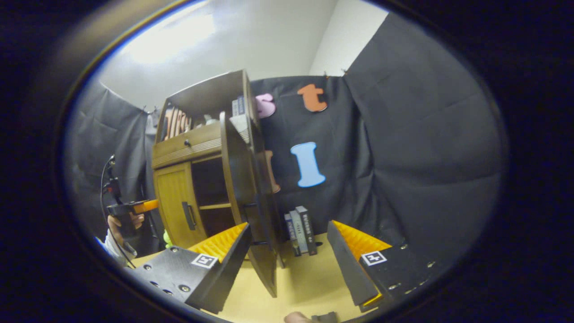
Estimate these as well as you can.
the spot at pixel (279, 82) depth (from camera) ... 1055 mm.
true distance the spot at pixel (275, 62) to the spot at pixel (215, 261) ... 2773 mm.
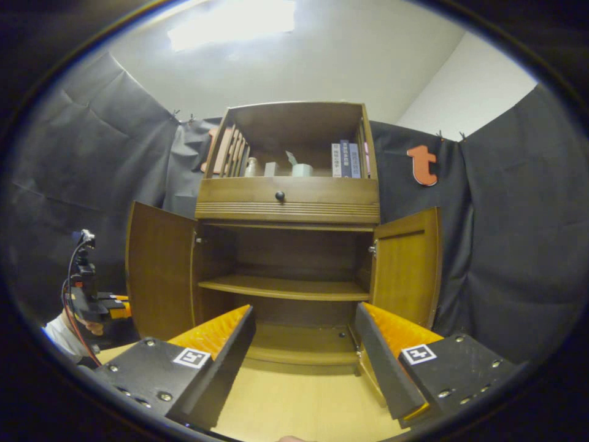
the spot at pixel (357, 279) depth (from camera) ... 796 mm.
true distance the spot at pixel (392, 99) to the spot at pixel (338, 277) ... 2561 mm.
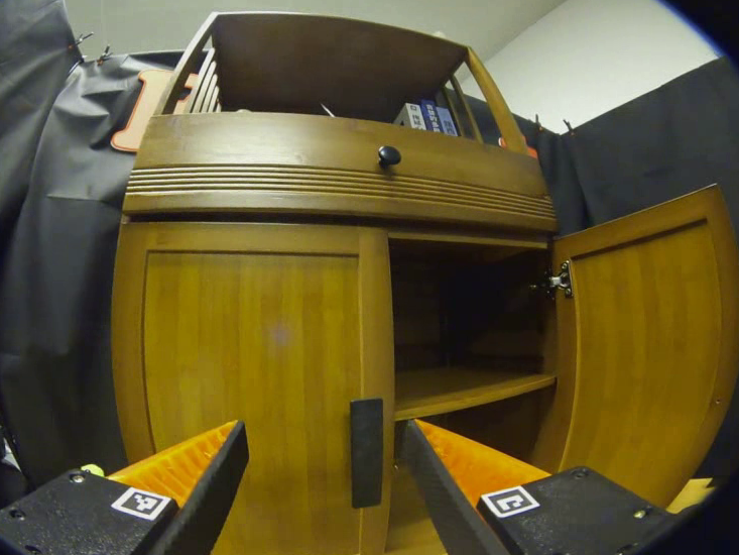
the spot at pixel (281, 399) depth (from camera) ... 260 mm.
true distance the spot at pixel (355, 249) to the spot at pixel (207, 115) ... 243 mm.
